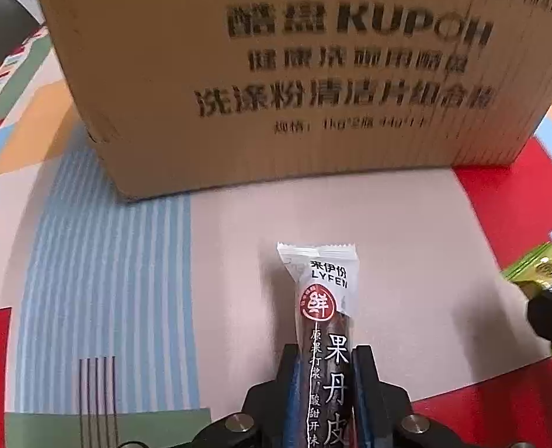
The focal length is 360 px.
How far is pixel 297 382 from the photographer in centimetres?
9.5

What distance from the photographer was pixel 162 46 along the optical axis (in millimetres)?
111

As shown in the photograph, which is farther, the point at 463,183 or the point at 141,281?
the point at 463,183

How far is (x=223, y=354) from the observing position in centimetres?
13.1

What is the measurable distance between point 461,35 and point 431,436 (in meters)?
0.138

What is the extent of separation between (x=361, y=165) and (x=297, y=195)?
3.6 centimetres

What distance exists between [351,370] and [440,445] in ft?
0.145

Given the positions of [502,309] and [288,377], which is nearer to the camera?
[288,377]

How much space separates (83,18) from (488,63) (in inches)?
6.15

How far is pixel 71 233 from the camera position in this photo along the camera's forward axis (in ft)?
0.562

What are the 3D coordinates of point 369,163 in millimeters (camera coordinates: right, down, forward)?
(46, -31, 174)

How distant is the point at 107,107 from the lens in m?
0.127

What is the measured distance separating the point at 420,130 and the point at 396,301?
8.1 cm

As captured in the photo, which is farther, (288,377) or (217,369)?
(217,369)

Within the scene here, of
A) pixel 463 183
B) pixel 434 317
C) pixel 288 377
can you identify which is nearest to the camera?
pixel 288 377

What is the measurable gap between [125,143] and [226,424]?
119mm

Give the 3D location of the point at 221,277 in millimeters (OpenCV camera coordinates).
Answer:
(-23, 23, 151)

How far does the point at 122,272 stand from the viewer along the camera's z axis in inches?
6.12

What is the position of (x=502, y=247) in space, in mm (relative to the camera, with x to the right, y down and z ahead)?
(111, 9, 152)

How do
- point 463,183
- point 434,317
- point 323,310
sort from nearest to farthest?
point 323,310
point 434,317
point 463,183

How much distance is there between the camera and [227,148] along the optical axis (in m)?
0.156

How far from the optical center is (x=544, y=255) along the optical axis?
109mm

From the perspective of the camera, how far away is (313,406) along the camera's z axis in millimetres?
96
